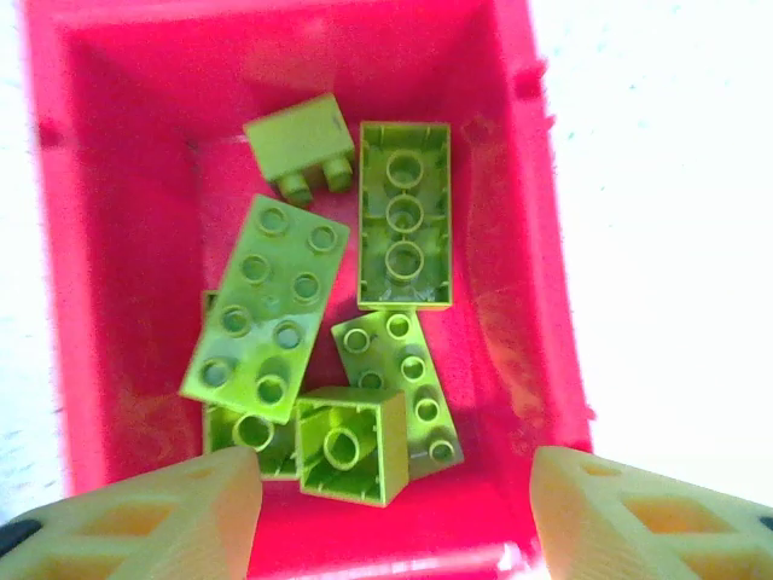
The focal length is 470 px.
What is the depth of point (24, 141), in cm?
18.2
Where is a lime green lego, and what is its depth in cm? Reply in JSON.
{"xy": [406, 156], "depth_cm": 16.5}
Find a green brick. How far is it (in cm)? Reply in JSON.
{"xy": [353, 452], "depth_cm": 15.6}
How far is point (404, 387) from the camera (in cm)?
17.3
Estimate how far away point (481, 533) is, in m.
0.147
